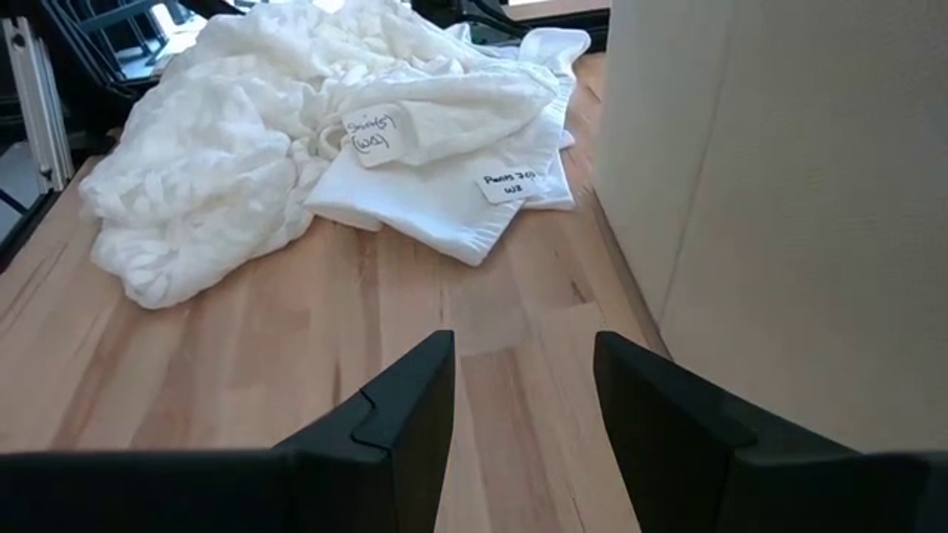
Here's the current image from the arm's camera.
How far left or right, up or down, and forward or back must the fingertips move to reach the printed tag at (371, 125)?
9.1 cm to the left, 3.1 cm up and 27.0 cm forward, gripper frame.
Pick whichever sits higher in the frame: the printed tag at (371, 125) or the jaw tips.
In the frame, the printed tag at (371, 125) appears higher than the jaw tips.
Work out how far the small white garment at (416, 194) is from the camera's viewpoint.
I'd say 33.5 cm.
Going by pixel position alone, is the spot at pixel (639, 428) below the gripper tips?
Yes.
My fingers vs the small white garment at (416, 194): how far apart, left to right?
Estimate: 5.5 cm to the left.
